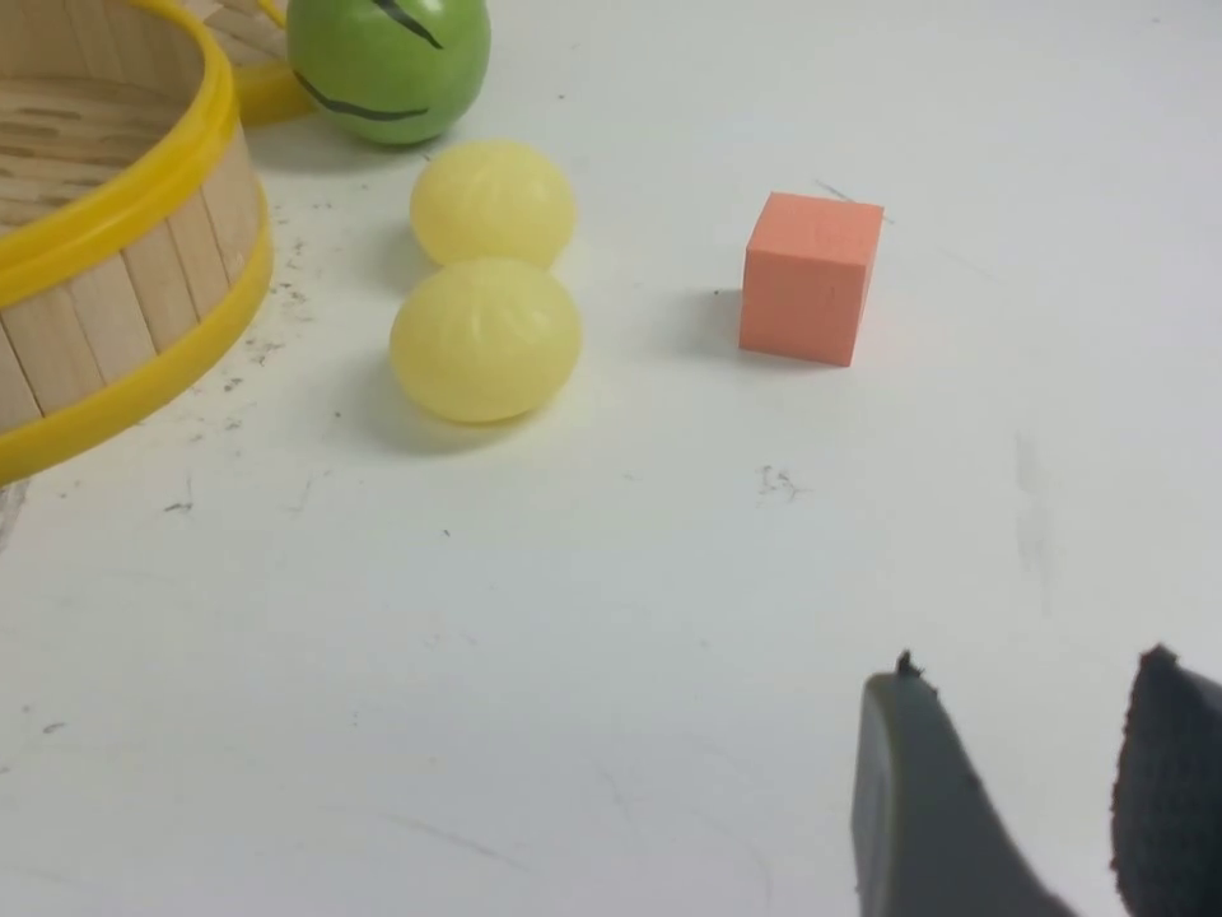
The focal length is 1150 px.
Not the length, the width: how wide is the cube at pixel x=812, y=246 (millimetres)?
Approximately 36 mm.
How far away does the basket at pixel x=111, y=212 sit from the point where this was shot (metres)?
Looks like 0.312 m.
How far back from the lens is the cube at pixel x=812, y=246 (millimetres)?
Roughly 336 mm from the viewpoint.
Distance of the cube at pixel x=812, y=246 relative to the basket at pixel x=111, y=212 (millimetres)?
About 195 mm, straight-line.
